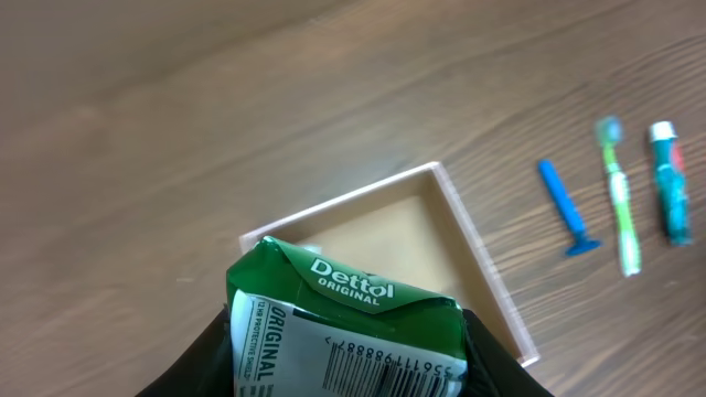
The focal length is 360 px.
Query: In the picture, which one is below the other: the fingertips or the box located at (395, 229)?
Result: the fingertips
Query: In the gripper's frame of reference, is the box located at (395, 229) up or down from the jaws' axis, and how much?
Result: down 14.4cm
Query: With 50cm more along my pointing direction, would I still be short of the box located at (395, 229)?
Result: no
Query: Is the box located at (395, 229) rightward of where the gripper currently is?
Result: yes
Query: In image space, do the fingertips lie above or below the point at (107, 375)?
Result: above
